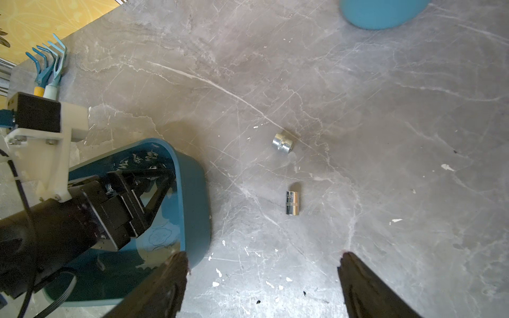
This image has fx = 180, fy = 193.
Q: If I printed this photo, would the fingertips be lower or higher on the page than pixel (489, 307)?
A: The fingertips are higher in the photo.
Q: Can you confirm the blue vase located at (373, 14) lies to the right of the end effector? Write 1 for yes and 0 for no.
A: 1
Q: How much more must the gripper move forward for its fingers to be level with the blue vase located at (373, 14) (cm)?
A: Estimated 18.4 centimeters.
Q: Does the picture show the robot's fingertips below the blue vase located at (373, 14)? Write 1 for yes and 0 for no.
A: 1.
